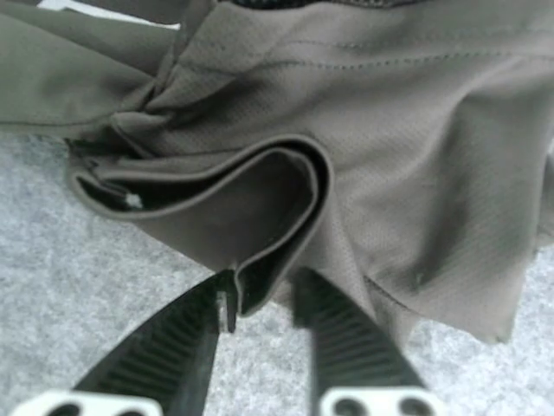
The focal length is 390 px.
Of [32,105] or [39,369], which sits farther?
[39,369]

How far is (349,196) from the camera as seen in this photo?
133 millimetres

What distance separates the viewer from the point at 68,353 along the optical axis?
146mm

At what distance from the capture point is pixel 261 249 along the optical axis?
5.29 inches

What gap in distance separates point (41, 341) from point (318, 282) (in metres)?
0.106

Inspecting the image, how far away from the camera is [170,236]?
0.446ft

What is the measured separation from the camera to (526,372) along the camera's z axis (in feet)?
0.516

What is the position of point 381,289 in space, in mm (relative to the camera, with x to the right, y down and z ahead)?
(37, 29, 135)

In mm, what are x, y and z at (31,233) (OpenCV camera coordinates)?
(-85, 10, 141)

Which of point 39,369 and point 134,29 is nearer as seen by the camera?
point 134,29

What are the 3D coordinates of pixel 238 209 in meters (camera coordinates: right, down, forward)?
(-0.011, 0.002, 0.133)

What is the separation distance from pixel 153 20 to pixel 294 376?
0.443 feet

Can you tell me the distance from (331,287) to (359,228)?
0.093 feet

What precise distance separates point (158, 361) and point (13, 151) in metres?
0.098

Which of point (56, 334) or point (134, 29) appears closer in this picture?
point (134, 29)

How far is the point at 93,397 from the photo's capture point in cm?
7.4

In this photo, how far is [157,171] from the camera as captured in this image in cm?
12.7

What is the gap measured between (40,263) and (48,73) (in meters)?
0.066

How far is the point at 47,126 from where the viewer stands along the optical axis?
126 mm

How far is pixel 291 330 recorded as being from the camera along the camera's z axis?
0.150 metres

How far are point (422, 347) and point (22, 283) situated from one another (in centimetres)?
15.1
